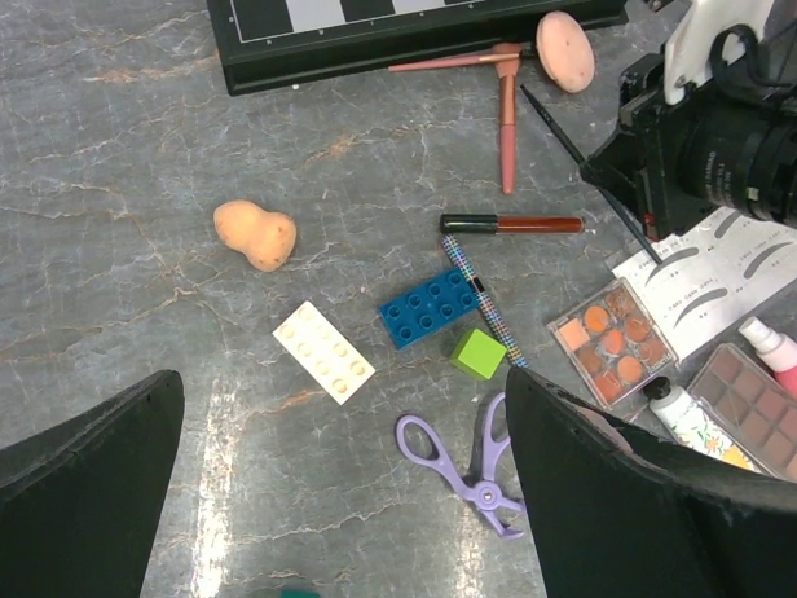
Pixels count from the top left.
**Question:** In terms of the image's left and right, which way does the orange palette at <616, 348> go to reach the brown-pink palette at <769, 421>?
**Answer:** right

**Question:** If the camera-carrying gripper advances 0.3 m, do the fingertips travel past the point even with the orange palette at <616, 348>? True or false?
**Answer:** True

